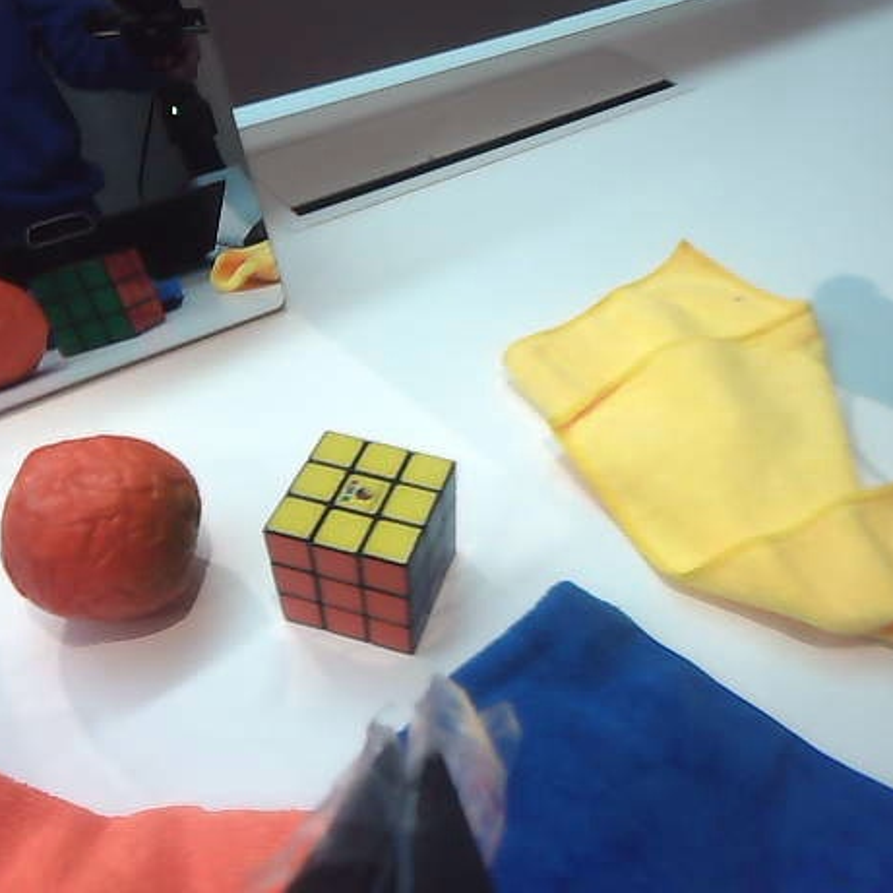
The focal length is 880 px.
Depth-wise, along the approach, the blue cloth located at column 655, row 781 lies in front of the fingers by 13.3cm.
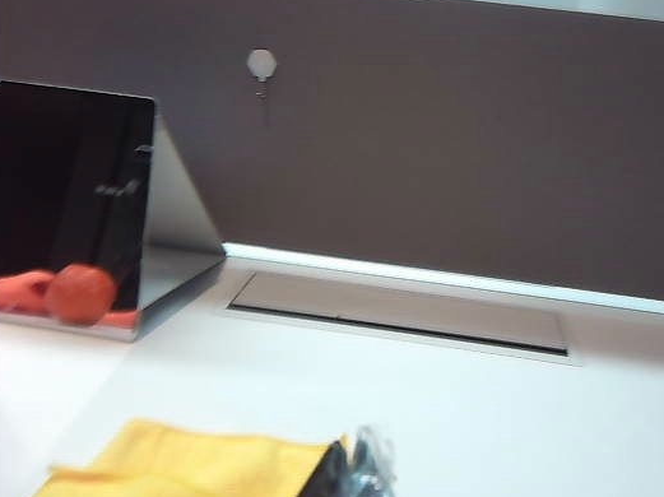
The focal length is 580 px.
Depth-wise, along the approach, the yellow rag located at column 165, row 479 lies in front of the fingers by 16.1cm.
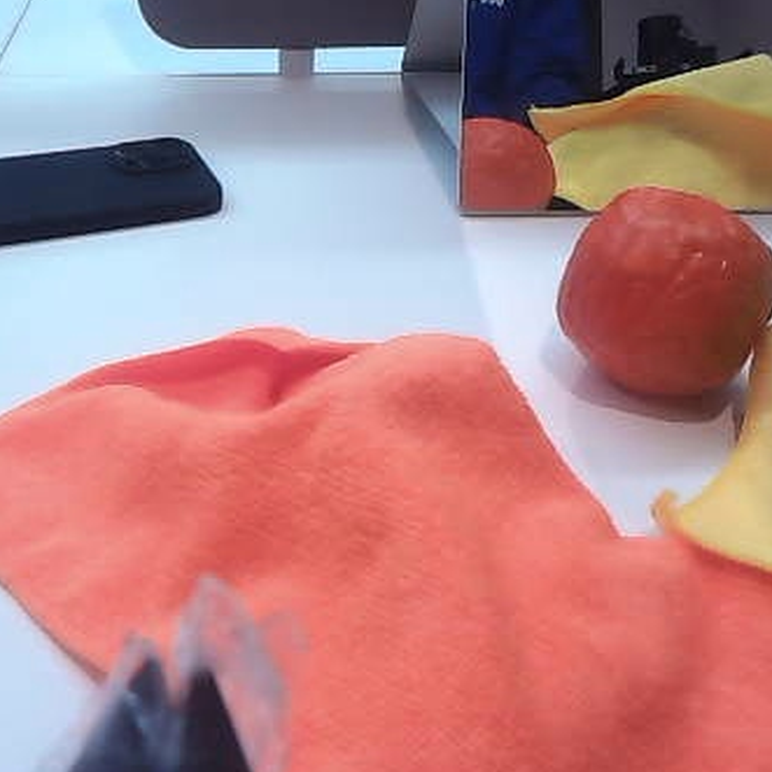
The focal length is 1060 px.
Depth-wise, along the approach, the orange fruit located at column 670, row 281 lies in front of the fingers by 24.1cm.
